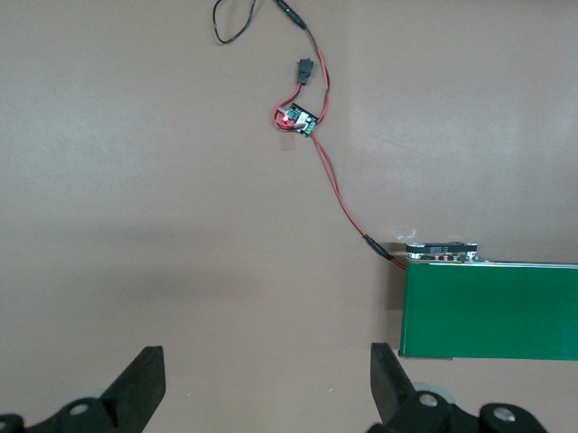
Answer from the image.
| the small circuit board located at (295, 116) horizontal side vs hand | Right |
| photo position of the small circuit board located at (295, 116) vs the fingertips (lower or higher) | Higher |
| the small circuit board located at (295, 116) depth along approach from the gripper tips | 407 millimeters |
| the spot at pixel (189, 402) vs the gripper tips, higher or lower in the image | Lower |
